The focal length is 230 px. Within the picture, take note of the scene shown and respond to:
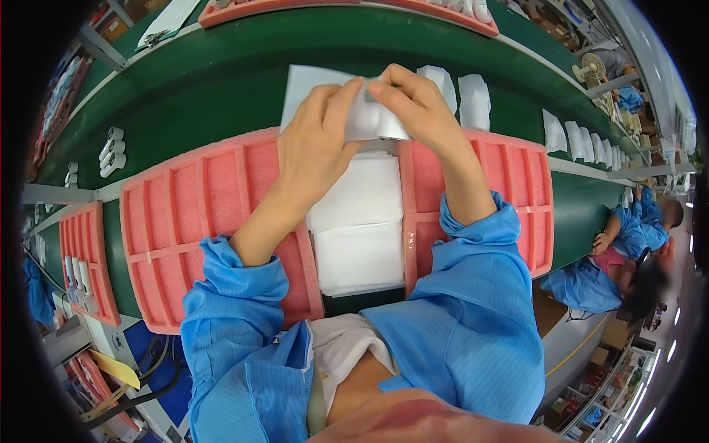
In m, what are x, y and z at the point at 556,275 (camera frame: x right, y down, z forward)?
(0.885, 0.247, 0.752)

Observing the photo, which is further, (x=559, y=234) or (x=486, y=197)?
(x=559, y=234)

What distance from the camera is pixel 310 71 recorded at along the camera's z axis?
0.239 m

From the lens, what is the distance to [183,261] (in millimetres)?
300

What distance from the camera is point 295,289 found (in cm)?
35.1

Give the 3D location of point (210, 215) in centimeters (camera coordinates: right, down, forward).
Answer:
(-26.3, -1.1, 31.7)

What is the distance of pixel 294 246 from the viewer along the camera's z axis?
0.347 m

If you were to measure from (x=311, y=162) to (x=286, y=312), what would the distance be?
0.852 feet

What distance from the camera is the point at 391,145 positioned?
379 mm

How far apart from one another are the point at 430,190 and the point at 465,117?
19.4cm

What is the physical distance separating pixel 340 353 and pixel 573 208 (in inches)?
33.05

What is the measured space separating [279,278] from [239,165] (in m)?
0.188

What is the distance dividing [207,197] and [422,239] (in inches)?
15.14

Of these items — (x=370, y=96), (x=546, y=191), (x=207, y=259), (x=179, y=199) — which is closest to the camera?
(x=370, y=96)

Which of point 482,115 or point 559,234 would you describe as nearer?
point 482,115

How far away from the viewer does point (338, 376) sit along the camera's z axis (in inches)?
7.61

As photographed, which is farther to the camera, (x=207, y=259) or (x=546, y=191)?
(x=546, y=191)

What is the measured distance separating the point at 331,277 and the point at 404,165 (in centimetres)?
22.3

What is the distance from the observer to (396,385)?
16.2 centimetres

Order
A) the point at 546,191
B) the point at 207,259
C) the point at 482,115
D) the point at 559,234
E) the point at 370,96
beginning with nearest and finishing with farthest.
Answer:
1. the point at 370,96
2. the point at 207,259
3. the point at 482,115
4. the point at 546,191
5. the point at 559,234

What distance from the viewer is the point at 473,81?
391 mm

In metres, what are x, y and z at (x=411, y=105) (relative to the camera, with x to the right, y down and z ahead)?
(0.040, -0.103, 0.178)

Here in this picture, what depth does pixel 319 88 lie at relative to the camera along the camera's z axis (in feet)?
0.618
